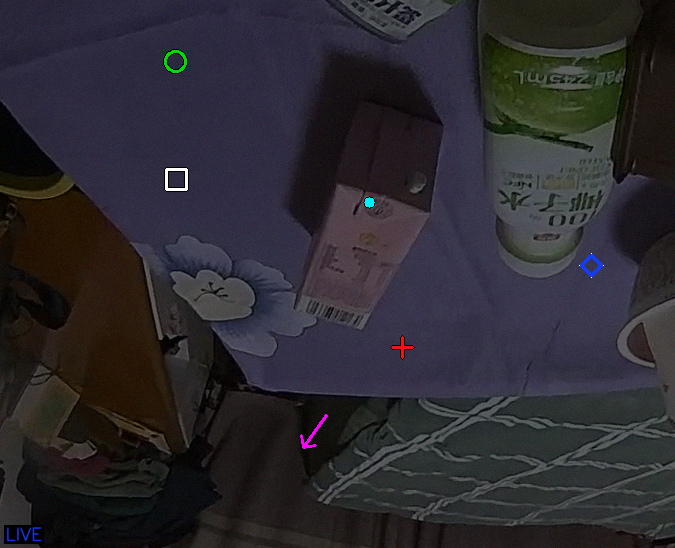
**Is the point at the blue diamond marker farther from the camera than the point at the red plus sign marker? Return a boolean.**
False

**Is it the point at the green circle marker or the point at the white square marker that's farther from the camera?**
The point at the white square marker.

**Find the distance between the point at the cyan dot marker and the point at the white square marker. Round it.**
About 14 cm.

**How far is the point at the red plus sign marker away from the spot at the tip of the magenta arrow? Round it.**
About 189 cm.

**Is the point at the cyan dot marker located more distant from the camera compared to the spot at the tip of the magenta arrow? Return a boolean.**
False

